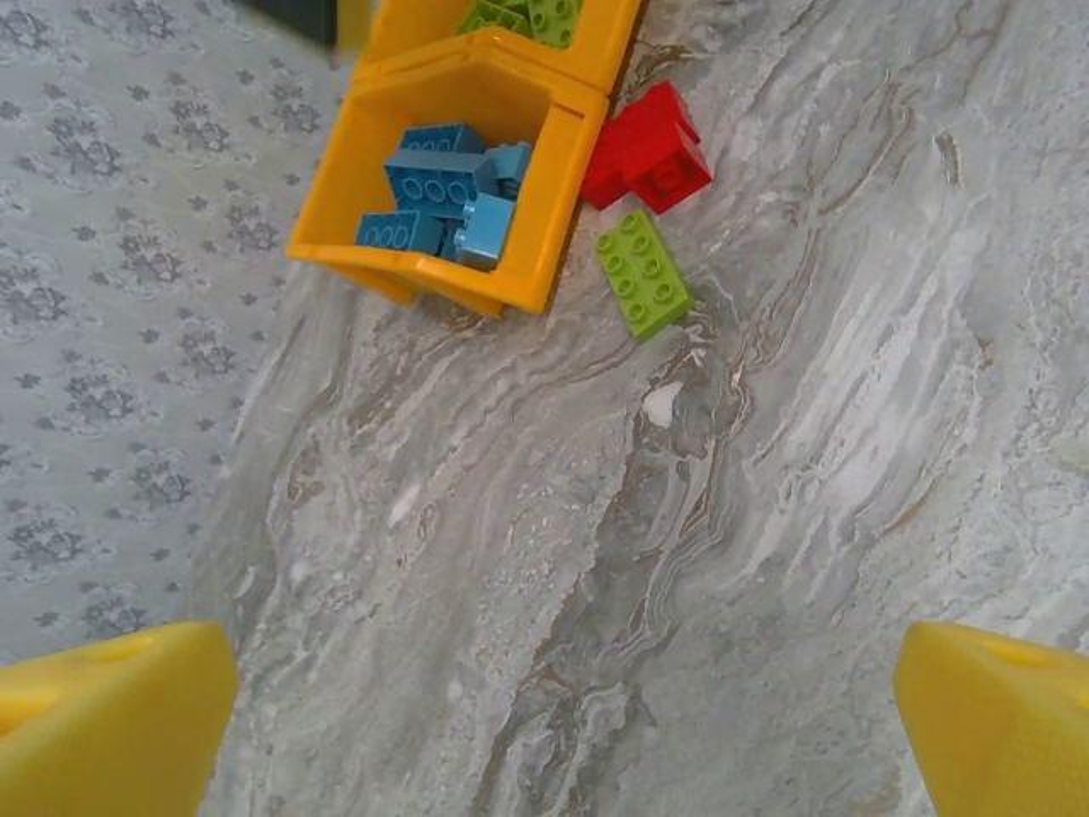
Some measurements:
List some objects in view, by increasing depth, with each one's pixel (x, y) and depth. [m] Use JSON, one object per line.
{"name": "red toy brick", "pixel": [664, 167], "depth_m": 0.313}
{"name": "green toy brick", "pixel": [650, 291], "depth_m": 0.316}
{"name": "red toy brick", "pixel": [662, 101], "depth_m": 0.329}
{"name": "blue toy brick", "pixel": [480, 244], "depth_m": 0.333}
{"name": "red toy brick", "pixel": [603, 184], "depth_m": 0.348}
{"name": "orange plastic bin", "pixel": [506, 96], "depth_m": 0.358}
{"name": "blue toy brick", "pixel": [511, 162], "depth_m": 0.367}
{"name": "blue toy brick", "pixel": [438, 184], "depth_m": 0.377}
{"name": "blue toy brick", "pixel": [399, 230], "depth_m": 0.395}
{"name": "blue toy brick", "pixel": [451, 137], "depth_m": 0.402}
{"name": "orange plastic bin", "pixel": [404, 33], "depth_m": 0.431}

